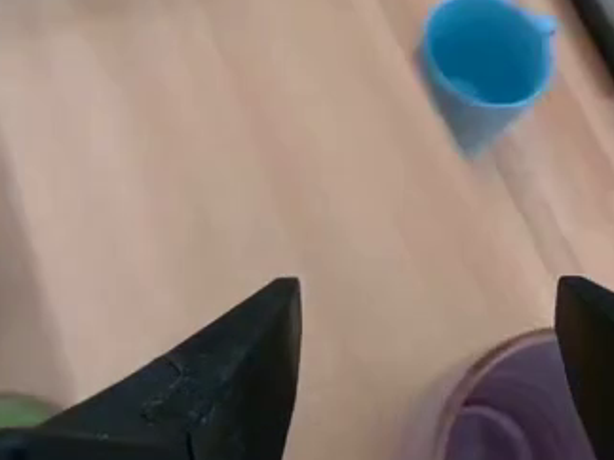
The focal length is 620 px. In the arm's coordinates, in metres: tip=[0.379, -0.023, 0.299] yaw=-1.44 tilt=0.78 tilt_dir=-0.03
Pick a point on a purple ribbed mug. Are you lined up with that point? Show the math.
Purple ribbed mug: pixel (519, 440)
Spot straight below the gripper: (344, 392)
Offset right in the image: about 0.073 m
Offset up in the image: about -0.019 m
Image right, in the arm's axes = (cos(yaw), sin(yaw)) = (cos(-1.44), sin(-1.44)) = (0.130, -0.991)
Image up, in the arm's axes = (-sin(yaw), cos(yaw)) = (0.991, 0.130)
Move = offset right * image right + offset up * image up = 0.073 * (0.130, -0.991) + (-0.019) * (0.991, 0.130) = (-0.009, -0.075) m
Target = tip + move = (0.379, -0.023) + (-0.009, -0.075) = (0.370, -0.098) m
Distance to move = sqrt((-0.009)^2 + (-0.075)^2) = 0.076 m
Lined up (within 0.02 m)? 0.076 >= 0.02, so no
